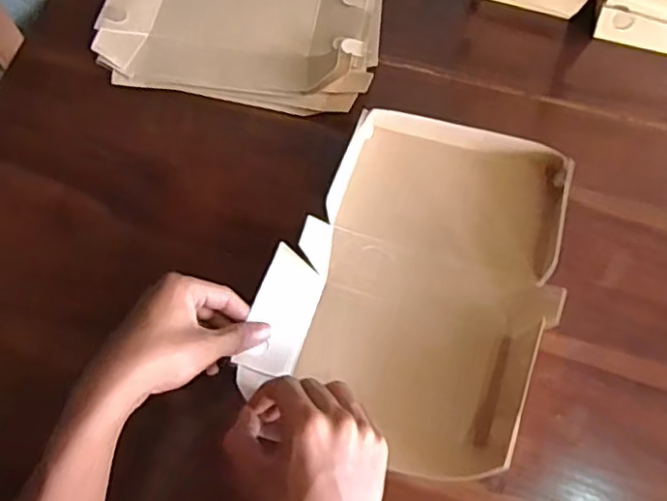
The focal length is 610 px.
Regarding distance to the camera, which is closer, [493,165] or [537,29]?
[493,165]

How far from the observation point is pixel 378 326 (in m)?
0.504

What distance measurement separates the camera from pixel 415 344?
50.0 cm

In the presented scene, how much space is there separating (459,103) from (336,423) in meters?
0.365

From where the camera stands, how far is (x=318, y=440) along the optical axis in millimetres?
367

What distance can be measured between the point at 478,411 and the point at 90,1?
1.744ft

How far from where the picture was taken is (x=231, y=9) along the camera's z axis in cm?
62.5

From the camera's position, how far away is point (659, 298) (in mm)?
518

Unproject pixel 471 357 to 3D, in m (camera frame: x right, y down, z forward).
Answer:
(0.110, 0.086, 0.491)

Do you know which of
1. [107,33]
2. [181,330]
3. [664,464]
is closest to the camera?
[181,330]

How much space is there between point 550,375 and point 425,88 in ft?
0.968

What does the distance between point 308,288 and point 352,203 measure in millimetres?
88

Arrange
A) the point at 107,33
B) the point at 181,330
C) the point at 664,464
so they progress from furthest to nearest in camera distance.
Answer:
the point at 107,33 > the point at 664,464 > the point at 181,330

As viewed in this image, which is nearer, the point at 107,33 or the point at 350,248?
the point at 350,248

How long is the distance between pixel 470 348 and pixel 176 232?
0.263 metres

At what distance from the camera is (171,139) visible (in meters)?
0.558

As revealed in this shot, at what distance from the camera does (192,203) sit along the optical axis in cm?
53.3

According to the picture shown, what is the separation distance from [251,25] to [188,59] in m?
0.073

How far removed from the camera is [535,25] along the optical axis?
64.5 cm

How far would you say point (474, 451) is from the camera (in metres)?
0.462

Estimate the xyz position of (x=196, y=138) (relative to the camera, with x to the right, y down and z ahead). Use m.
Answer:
(-0.125, -0.102, 0.558)

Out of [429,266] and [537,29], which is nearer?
[429,266]

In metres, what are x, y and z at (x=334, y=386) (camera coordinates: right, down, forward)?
(0.001, 0.096, 0.432)
